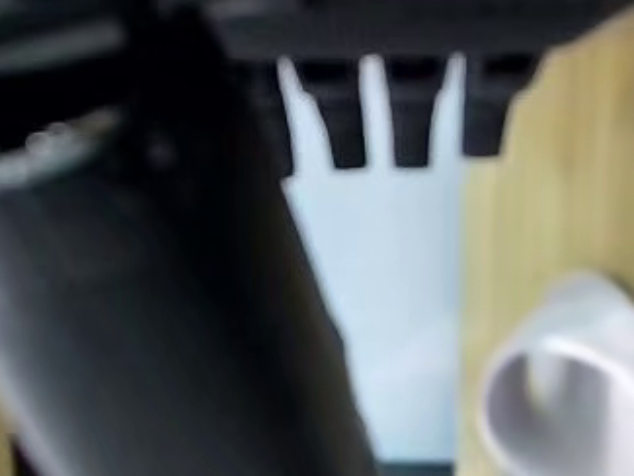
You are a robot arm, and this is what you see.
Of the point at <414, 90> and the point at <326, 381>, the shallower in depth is the point at <326, 381>.
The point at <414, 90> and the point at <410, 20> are six centimetres apart.
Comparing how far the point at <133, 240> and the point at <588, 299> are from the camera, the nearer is the point at <133, 240>.
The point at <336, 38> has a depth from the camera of seven centimetres.
